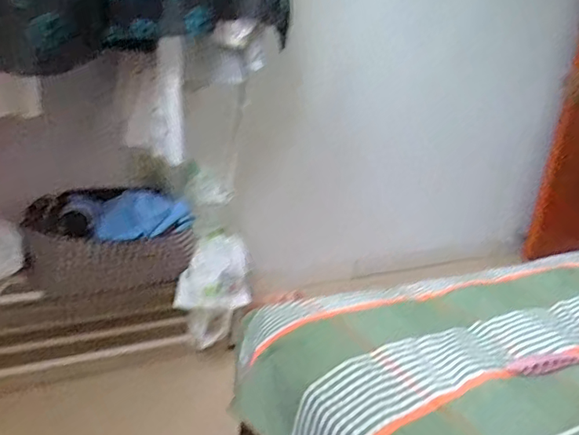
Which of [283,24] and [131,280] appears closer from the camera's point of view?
[283,24]

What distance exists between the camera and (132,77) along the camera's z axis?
1362 millimetres

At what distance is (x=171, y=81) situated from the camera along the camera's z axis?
1251mm

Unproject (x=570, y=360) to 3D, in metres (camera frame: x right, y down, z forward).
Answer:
(0.448, 0.228, 0.876)

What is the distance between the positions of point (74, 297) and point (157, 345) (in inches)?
11.58

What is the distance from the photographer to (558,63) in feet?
4.019

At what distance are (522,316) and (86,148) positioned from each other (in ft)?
3.835

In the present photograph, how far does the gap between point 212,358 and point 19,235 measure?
25.94 inches

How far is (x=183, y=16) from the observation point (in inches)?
45.56

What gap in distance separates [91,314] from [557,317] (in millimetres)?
1146

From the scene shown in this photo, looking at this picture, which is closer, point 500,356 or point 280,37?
point 500,356

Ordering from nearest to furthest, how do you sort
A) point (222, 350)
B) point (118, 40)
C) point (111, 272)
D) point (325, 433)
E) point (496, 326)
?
point (325, 433) → point (496, 326) → point (118, 40) → point (111, 272) → point (222, 350)

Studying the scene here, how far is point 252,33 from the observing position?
1218 mm

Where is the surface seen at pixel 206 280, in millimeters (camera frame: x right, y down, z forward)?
(-238, 182, 1586)

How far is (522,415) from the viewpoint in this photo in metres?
0.754

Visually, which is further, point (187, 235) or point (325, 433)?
point (187, 235)

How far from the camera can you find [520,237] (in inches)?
97.00

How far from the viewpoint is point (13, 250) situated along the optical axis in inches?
53.05

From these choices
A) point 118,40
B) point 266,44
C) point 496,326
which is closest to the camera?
point 496,326

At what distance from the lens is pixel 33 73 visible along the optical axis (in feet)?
3.535

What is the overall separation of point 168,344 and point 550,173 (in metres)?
2.015

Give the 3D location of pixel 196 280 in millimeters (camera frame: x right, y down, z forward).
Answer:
(-266, 181, 1577)

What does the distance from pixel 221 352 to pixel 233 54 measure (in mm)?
887
